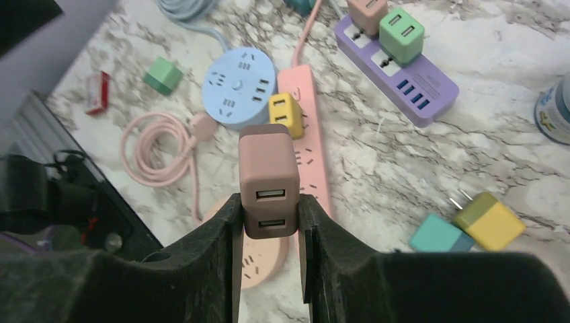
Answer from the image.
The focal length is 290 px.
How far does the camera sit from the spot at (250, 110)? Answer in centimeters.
36.6 cm.
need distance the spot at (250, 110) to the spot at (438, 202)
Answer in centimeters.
24.0 cm.
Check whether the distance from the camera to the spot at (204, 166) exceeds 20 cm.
Yes.
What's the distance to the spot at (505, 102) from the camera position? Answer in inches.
11.9 in.
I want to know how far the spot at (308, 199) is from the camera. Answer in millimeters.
138 mm.
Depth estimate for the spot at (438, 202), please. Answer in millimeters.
305 mm.
